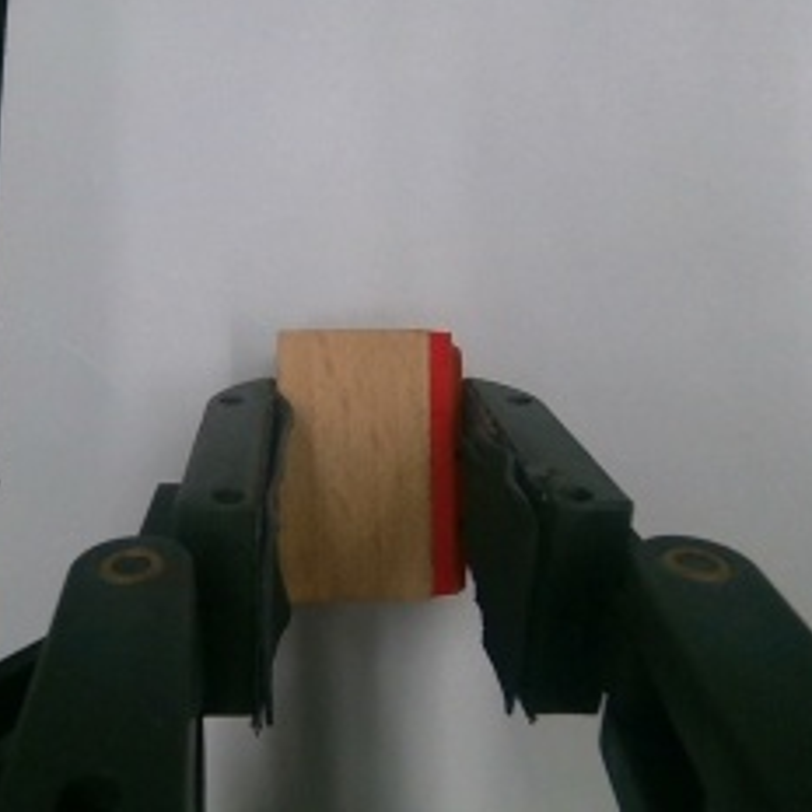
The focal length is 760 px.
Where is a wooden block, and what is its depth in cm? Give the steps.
Position in the image: (369, 383)
Edges: (366, 333), (371, 599)
Size in the image = sqrt((371 - 366)^2 + (599 - 333)^2) = 266 px
True size: about 3.0 cm
Distance from the camera = focal length * true size / size in the image = 760 * 3.0 / 266 = 8.6 cm
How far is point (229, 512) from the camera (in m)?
0.07
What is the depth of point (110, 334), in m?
0.12
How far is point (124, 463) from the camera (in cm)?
11.7
